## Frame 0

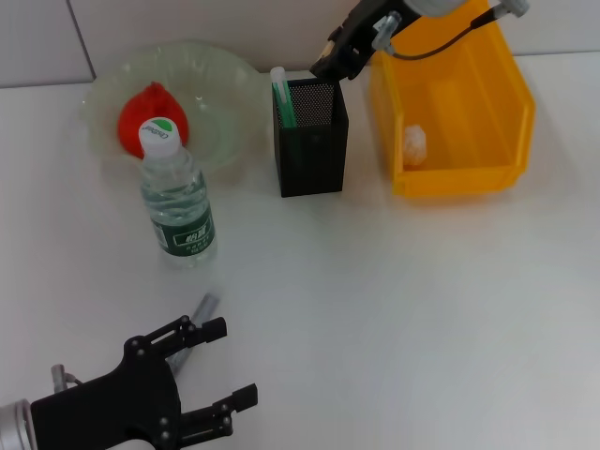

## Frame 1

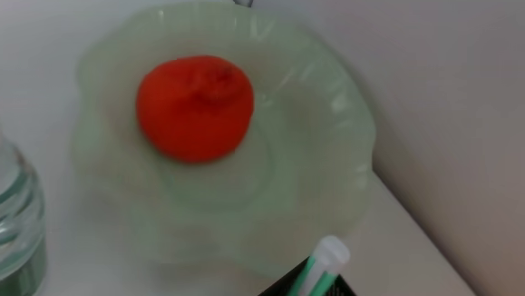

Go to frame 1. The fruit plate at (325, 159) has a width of 20.9 cm.
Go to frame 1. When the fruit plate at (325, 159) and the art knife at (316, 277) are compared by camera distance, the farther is the fruit plate.
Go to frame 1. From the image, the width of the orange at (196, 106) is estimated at 8.5 cm.
